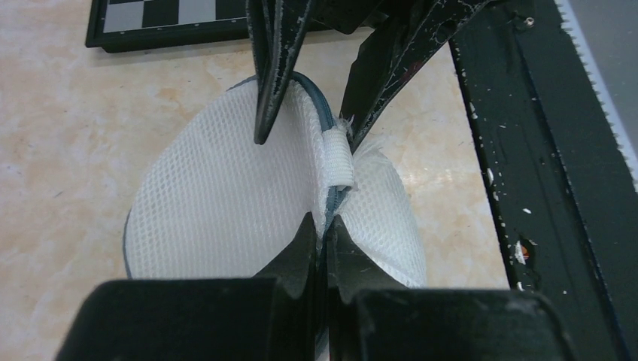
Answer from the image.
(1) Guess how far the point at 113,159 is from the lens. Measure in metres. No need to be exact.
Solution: 0.28 metres
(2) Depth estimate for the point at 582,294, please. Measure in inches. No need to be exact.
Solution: 9 inches
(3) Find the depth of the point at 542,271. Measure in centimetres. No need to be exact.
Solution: 25 centimetres
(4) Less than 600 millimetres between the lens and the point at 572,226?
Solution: Yes
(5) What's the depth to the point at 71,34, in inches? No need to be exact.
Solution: 13 inches
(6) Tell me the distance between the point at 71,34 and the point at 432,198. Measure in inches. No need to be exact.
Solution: 15 inches
